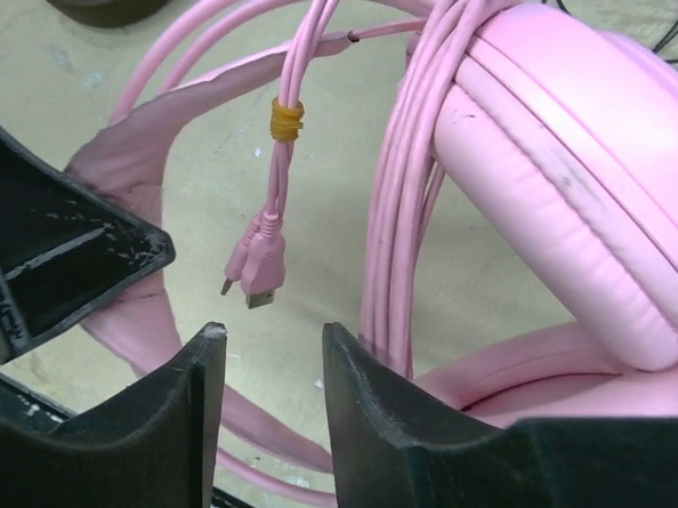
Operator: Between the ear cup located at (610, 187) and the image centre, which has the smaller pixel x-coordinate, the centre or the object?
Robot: The centre
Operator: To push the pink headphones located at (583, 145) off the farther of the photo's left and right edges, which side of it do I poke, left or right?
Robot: Right
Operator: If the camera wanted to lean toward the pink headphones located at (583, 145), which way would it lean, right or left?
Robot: Right
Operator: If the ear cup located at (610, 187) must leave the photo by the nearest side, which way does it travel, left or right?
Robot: Right
